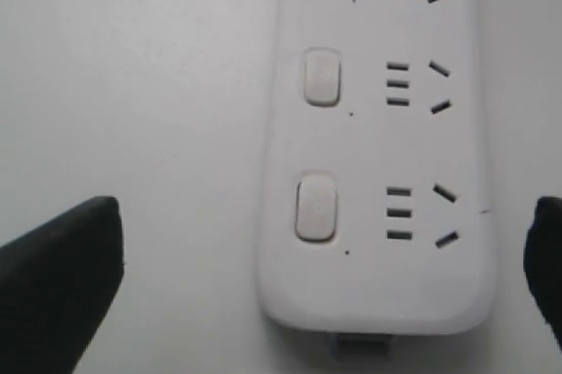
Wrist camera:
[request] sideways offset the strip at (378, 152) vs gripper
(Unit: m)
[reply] Right 0.015 meters
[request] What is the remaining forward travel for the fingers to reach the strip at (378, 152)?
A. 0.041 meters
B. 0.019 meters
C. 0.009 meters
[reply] A. 0.041 meters
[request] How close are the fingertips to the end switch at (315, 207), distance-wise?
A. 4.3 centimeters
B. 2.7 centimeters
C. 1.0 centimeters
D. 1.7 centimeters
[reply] B. 2.7 centimeters
